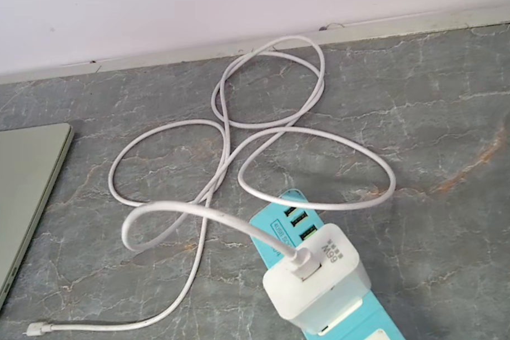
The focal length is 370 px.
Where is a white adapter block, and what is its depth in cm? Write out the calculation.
Position in the image: (312, 300)
Edge pixels: (278, 313), (357, 252)
Span in the image = sqrt((357 - 278)**2 + (313 - 252)**2) = 100 px
Physical span ~ 4.9 cm
Depth = focal length * physical span / span in the image = 370 * 4.9 / 100 = 18.1 cm
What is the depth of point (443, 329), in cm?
23.3
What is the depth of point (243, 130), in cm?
36.0
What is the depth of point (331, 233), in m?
0.20
